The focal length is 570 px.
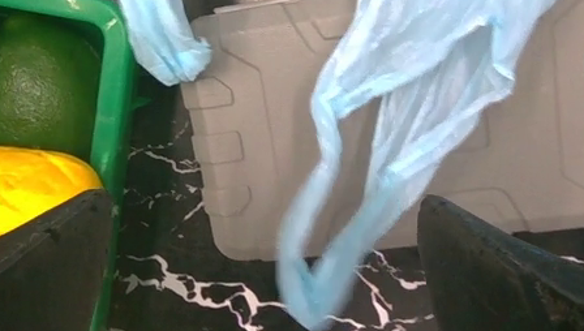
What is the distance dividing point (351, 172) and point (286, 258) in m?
0.049

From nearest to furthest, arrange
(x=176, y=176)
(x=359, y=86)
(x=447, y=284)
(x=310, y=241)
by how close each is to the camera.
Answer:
(x=447, y=284), (x=359, y=86), (x=310, y=241), (x=176, y=176)

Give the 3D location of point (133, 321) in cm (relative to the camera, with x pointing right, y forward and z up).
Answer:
(-9.6, 34.1, -9.4)

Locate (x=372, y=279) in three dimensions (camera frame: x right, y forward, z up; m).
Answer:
(0.044, 0.320, -0.063)

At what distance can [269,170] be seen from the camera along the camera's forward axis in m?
0.260

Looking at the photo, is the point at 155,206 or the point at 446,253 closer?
the point at 446,253

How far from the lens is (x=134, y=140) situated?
0.311 m

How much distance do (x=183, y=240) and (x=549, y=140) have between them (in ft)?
0.649

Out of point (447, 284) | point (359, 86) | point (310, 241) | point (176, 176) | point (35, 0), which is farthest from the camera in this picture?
point (176, 176)

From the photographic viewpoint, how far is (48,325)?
109 mm

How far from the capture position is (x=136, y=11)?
0.689ft

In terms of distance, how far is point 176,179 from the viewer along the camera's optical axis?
0.315 meters

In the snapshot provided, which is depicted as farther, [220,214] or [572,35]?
[220,214]

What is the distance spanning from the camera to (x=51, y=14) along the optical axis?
0.774ft

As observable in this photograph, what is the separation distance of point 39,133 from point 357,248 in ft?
0.486

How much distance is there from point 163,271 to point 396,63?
19.8cm

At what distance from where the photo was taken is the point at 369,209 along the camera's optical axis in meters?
0.222

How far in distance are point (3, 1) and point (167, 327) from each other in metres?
0.204

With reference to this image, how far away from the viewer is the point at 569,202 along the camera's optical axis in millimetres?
252

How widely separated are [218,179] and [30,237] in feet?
0.522

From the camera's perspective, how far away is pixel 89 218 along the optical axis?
0.132 meters

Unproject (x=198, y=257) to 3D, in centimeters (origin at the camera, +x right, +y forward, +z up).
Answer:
(-5.4, 32.6, -5.3)

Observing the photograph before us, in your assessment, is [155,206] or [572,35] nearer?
[572,35]
